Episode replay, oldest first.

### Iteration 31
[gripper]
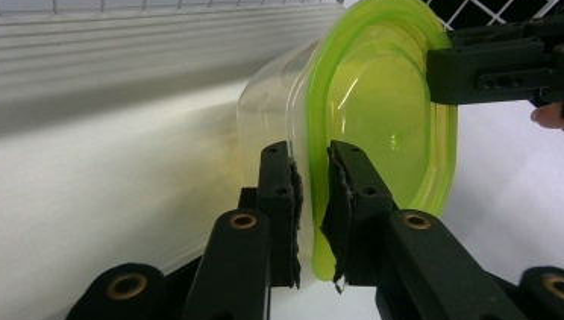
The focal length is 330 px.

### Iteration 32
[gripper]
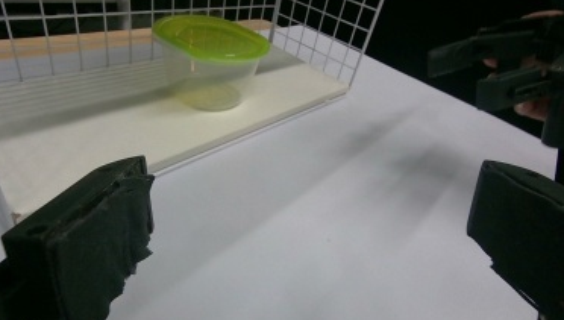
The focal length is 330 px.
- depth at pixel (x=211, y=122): 31 cm.
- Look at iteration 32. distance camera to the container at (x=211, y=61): 27 cm.
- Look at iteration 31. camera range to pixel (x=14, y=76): 15 cm.
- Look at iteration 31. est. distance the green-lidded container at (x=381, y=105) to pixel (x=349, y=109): 2 cm.
